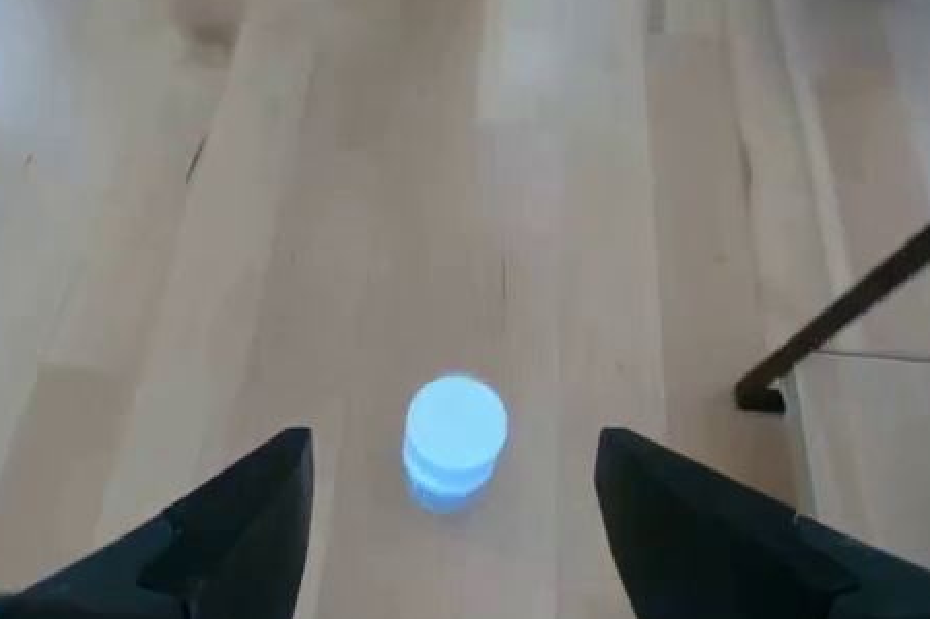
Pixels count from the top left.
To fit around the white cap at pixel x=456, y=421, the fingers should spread 3.3 cm.
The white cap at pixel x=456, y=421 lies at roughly 22.5 cm from the camera.
